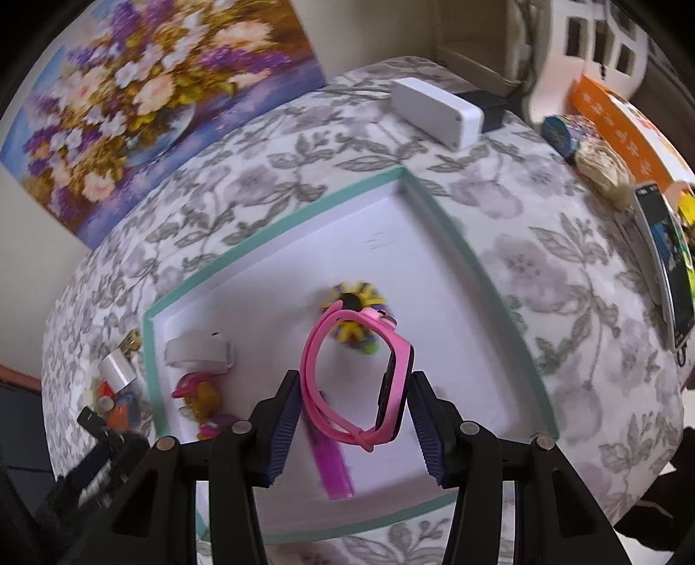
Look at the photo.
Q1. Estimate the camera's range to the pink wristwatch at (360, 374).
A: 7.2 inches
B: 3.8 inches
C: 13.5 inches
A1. A

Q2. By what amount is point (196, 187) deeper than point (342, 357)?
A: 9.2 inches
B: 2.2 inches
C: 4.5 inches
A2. C

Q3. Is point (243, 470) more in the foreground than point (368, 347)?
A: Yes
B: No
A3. A

